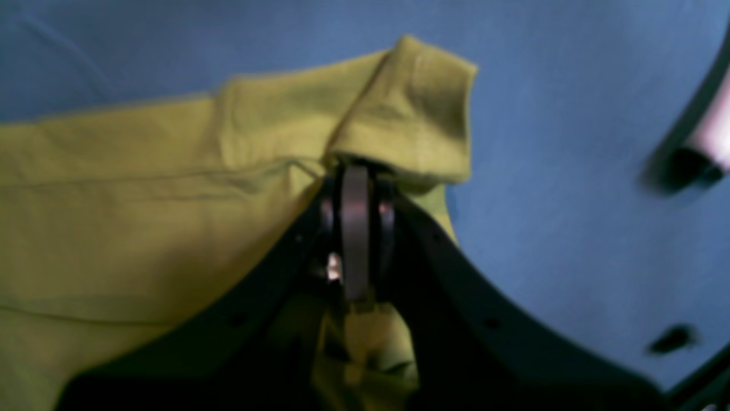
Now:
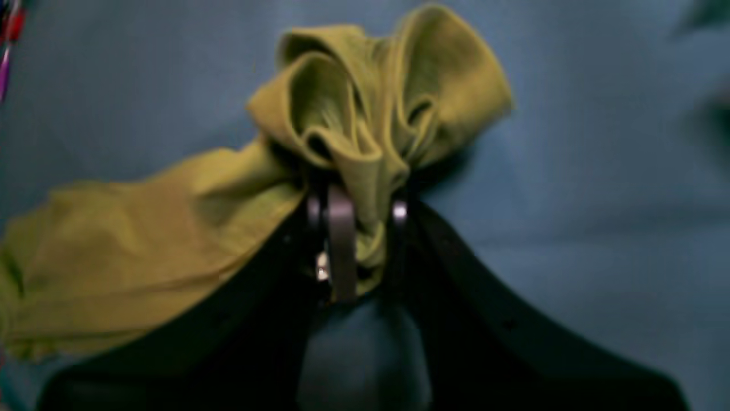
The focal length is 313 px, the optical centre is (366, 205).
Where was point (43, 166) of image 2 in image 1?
out of view
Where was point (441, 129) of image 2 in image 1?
moved
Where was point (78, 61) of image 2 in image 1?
out of view
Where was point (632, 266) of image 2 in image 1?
out of view
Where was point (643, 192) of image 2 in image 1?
out of view
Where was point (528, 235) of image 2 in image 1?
out of view
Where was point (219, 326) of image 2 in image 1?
on the gripper
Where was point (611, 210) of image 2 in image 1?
out of view
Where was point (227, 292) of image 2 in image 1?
on the gripper
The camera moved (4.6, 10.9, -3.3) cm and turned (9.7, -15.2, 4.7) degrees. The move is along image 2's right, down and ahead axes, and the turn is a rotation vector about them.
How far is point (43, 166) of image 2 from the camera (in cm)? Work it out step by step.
Match in image 1: out of view, so can't triangulate
Estimated depth ≈ 31.0 cm
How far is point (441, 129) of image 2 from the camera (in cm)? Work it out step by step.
Match in image 1: it moved, so can't triangulate
Estimated depth ≈ 10.0 cm
